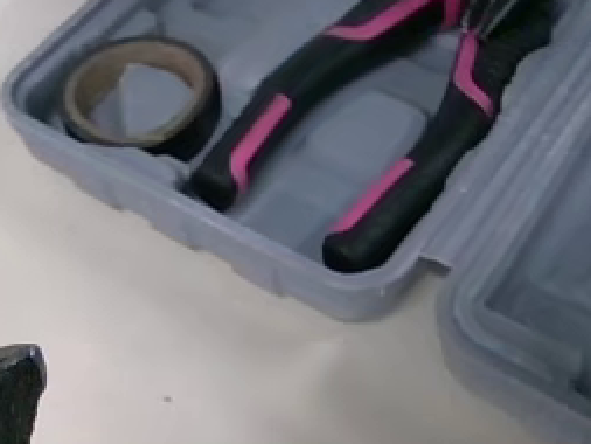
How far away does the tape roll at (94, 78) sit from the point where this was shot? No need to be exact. ~25 centimetres
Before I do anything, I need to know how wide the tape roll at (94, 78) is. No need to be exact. ~4 centimetres
